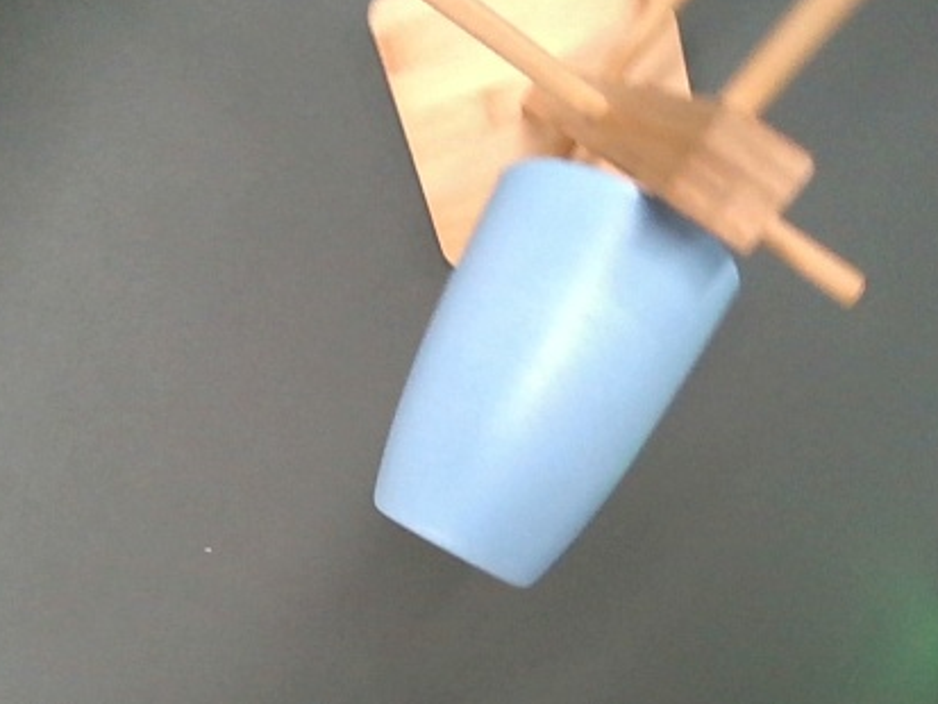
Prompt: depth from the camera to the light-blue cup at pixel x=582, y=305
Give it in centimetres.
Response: 22.3 centimetres.

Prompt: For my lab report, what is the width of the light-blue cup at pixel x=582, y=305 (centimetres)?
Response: 6.8 centimetres.

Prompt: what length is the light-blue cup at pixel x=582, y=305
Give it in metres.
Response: 0.105 metres.

